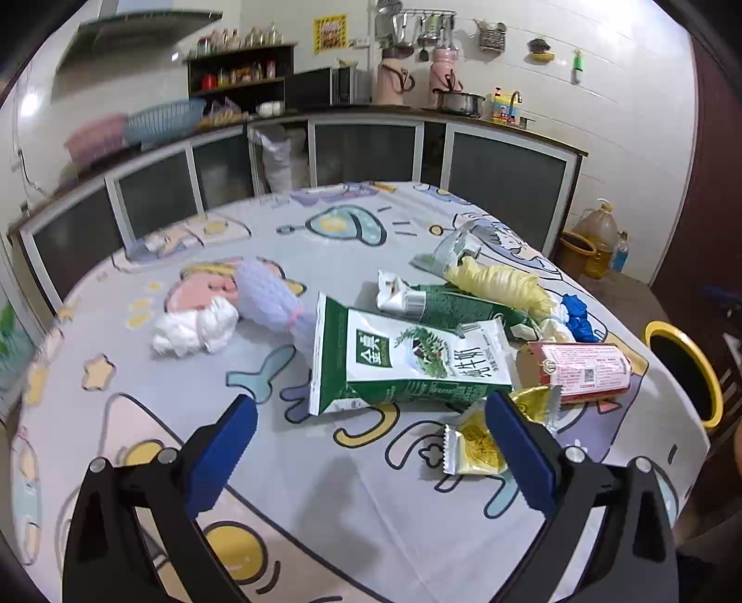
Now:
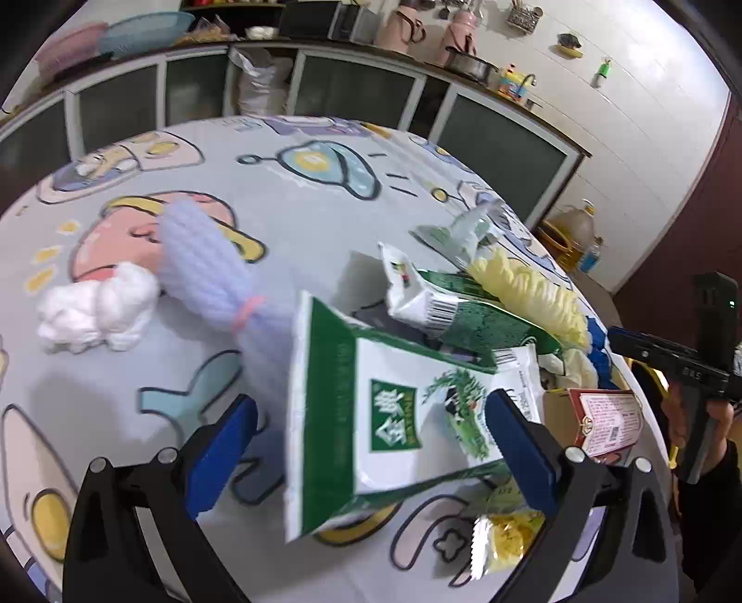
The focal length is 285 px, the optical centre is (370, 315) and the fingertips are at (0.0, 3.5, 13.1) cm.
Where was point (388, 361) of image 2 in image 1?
[368, 322]
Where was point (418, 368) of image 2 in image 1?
[389, 326]
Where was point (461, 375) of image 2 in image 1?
[420, 330]
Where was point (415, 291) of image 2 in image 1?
[397, 292]
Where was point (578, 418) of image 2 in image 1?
[538, 361]
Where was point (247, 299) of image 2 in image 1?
[294, 309]
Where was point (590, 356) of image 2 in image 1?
[568, 324]
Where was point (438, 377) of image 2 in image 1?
[403, 331]
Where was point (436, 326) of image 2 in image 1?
[414, 312]
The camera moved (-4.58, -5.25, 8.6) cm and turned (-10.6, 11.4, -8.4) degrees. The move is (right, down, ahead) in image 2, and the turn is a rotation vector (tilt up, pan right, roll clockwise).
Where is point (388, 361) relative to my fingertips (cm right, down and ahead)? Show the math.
Same point in image 1: (368, 322)
Lens distortion: small
Without the rotation = (368, 322) rotated by (10.6, -11.4, 8.4) degrees = (313, 264)
Parallax in y = 264 - 361 = -97 px
Pixels from centre = 264 - 315 = -51 px
Depth = (focal length × move down - pixels from centre × move ahead) / parallax = (285 × (-5.25) - (-51) × 8.6) / (-97) = (-1496.25 - (-438.6)) / (-97) = -1057.65 / (-97) = 10.9 cm
Right of the camera = (x - centre x) × depth / focal length = (388 - 370) × 10.9 / 285 = 0.7 cm
Down from the camera = (y - centre y) × depth / focal length = (361 - 315) × 10.9 / 285 = 1.8 cm
Offset = (right, down, depth) - fingertips = (0.7, 1.8, 10.9) - (0.0, 3.5, 13.1) = (0.7, -1.7, -2.2) cm
Is that point where the fingertips would close? no
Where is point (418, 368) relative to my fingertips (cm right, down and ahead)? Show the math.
Same point in image 1: (389, 326)
Lens distortion: small
Without the rotation = (389, 326) rotated by (10.6, -11.4, 8.4) degrees = (334, 271)
Parallax in y = 271 - 368 = -97 px
Pixels from centre = 271 - 315 = -44 px
Depth = (focal length × move down - pixels from centre × move ahead) / parallax = (285 × (-5.25) - (-44) × 8.6) / (-97) = (-1496.25 - (-378.4)) / (-97) = -1117.85 / (-97) = 11.5 cm
Right of the camera = (x - centre x) × depth / focal length = (418 - 370) × 11.5 / 285 = 1.9 cm
Down from the camera = (y - centre y) × depth / focal length = (368 - 315) × 11.5 / 285 = 2.1 cm
Offset = (right, down, depth) - fingertips = (1.9, 2.1, 11.5) - (0.0, 3.5, 13.1) = (1.9, -1.4, -1.6) cm
Is that point where the fingertips would close? maybe
